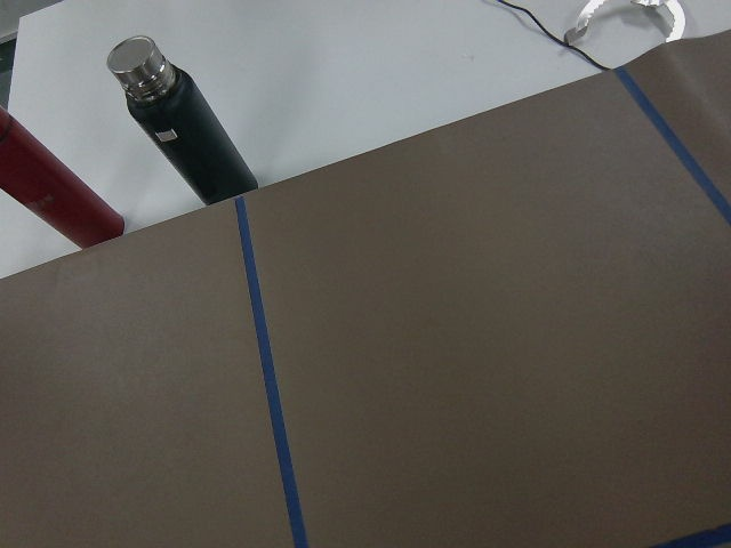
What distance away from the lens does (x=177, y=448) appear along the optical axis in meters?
0.435

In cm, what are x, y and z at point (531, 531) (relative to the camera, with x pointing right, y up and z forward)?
(11.2, -17.2, 35.9)

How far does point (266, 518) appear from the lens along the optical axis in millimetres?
397

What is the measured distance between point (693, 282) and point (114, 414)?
1.602 feet

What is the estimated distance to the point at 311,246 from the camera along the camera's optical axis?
497 millimetres

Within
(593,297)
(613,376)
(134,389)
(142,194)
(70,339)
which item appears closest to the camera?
(613,376)

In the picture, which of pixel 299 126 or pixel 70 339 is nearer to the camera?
pixel 70 339

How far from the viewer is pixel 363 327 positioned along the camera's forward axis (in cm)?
45.0

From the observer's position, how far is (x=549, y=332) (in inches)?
16.40

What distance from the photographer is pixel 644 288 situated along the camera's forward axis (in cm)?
41.8

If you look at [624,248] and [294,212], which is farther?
[294,212]

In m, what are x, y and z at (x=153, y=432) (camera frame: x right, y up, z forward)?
(-0.178, -0.130, 0.445)

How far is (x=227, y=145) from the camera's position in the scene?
60.7 cm

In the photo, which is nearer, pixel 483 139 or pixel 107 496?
pixel 107 496

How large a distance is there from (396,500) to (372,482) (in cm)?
2.2

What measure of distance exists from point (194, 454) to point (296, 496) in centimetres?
9.3

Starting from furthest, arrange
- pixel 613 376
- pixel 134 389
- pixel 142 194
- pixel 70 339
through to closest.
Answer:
pixel 142 194, pixel 70 339, pixel 134 389, pixel 613 376

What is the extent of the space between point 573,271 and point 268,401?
27.2cm

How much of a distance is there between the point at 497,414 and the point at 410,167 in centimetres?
24.6

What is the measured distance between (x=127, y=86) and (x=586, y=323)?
47.2 cm

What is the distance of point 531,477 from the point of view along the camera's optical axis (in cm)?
37.4

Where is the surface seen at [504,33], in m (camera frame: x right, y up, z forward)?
(0.187, 0.329, 0.718)

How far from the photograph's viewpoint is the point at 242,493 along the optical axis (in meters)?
0.408
